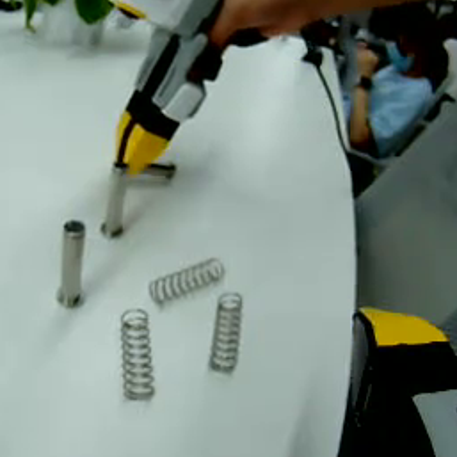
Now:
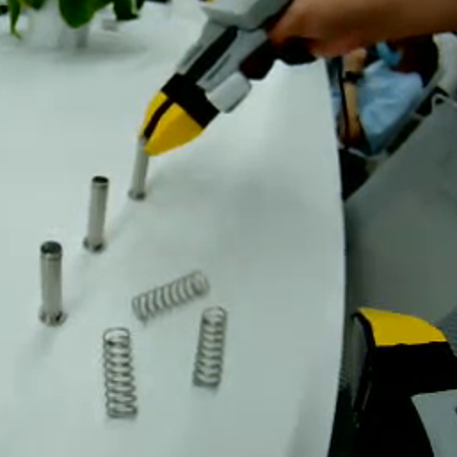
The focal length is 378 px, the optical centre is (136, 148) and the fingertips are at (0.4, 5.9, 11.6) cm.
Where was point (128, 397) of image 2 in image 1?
[146, 378]
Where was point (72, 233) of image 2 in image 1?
[89, 218]
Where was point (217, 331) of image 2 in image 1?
[234, 316]
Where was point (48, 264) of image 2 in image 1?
[71, 243]
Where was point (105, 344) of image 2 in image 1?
[123, 326]
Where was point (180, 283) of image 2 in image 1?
[197, 269]
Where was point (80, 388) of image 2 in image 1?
[96, 372]
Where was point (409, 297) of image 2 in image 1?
[416, 294]
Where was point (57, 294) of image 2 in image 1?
[77, 275]
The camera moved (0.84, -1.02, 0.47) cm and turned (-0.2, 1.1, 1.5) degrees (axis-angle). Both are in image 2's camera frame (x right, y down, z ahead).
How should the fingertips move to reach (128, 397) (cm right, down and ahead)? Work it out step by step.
Same point in image 1: (146, 378)
Lens distortion: too large to triangulate
Depth by eye ≈ 17.0 cm
Right of the camera ≈ -0.4 cm
Down from the camera ≈ 13.3 cm
Offset = (right, down, depth) - fingertips = (-0.4, 13.3, 17.0) - (0.4, 5.9, 11.6) = (-0.8, 7.4, 5.4) cm
Would the fingertips close on that exact spot? no
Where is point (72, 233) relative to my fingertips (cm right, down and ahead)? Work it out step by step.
Same point in image 1: (89, 218)
Lens distortion: too large to triangulate
Depth by eye ≈ 28.5 cm
Right of the camera ≈ -5.0 cm
Down from the camera ≈ 6.6 cm
Offset = (right, down, depth) - fingertips = (-5.0, 6.6, 28.5) - (0.4, 5.9, 11.6) = (-5.4, 0.7, 16.9) cm
Would the fingertips close on that exact spot? no
